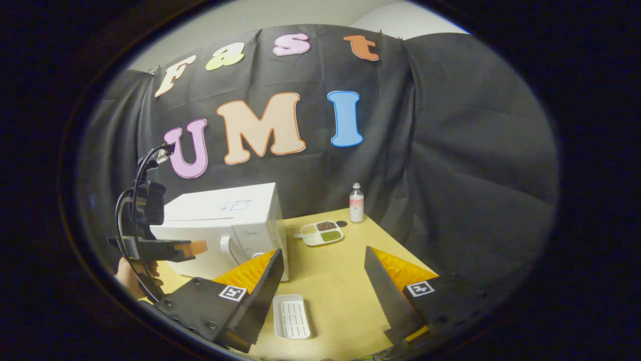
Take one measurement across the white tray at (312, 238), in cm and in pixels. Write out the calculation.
Actual span ≈ 16.2 cm
Opposite edges: (299, 237), (340, 229)
Span in pixels = sqrt((340 - 299)^2 + (237 - 229)^2) = 42 px
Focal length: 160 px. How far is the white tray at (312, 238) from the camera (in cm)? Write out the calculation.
Depth = focal length * actual span / span in pixels = 160 * 16.2 / 42 = 61.7 cm
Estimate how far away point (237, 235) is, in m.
0.278
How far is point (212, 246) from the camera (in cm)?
27.9
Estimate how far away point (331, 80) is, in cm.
59.7
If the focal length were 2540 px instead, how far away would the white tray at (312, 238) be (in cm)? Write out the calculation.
Depth = focal length * actual span / span in pixels = 2540 * 16.2 / 42 = 979.7 cm
